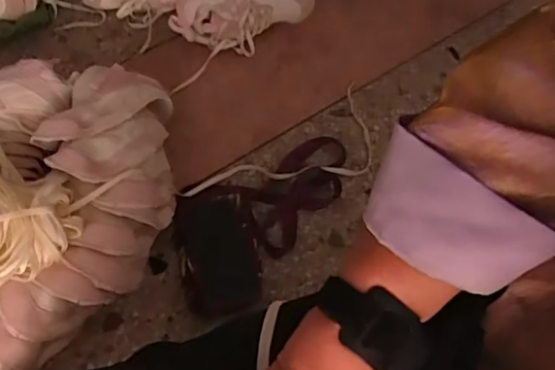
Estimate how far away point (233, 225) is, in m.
0.805
